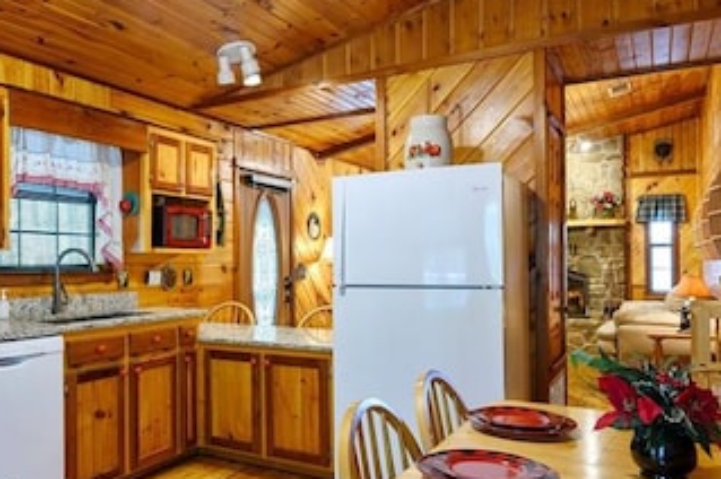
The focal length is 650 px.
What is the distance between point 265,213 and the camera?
18.9 ft

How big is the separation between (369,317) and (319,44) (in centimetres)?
189

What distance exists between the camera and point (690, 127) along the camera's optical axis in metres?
9.60

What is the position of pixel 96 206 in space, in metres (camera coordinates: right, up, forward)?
(-1.69, 0.21, 3.93)

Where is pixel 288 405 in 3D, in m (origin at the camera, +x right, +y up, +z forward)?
(-0.42, -0.94, 3.63)

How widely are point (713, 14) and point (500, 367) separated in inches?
78.0

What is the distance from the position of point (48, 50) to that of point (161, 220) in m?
1.27

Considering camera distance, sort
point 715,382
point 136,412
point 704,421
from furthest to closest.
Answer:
point 136,412 > point 715,382 > point 704,421

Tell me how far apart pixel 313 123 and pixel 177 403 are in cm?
270

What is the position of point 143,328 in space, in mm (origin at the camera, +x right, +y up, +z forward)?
(-1201, -494, 3415)

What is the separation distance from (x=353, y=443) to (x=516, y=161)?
8.77 ft

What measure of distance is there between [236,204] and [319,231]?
154cm

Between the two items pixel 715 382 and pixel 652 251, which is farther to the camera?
pixel 652 251

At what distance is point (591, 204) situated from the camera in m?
9.90

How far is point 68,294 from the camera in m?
3.65

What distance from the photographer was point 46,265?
11.7 ft

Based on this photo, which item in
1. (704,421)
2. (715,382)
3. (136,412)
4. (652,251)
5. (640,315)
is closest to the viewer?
(704,421)

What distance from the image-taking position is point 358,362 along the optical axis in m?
3.20

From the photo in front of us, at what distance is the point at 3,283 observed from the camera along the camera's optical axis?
3283mm

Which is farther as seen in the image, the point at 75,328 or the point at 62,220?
the point at 62,220

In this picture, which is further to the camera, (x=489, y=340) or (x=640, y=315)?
(x=640, y=315)

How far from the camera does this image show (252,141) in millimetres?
5462

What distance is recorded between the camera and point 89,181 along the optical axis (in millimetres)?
3855
